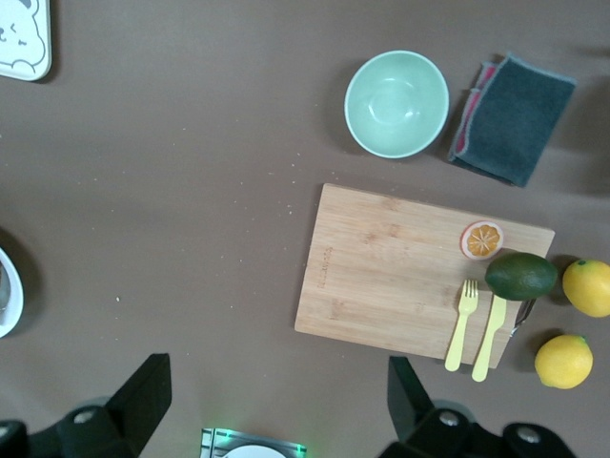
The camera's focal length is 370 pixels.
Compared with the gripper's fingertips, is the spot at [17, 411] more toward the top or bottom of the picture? bottom
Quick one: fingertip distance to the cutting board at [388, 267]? approx. 39.6 cm
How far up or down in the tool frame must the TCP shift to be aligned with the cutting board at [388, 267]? down by 3.7 cm
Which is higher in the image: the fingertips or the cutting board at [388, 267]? the cutting board at [388, 267]
